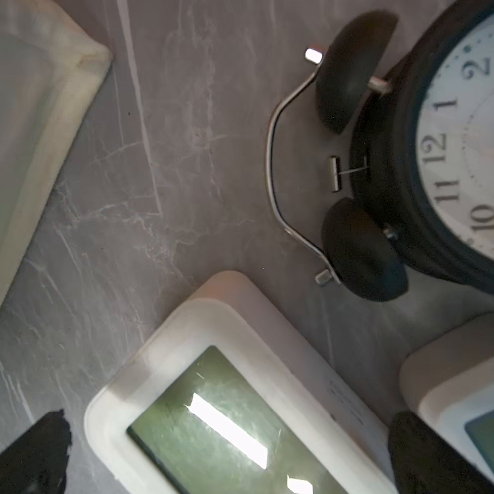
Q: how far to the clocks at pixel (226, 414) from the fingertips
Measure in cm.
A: 1.1 centimeters
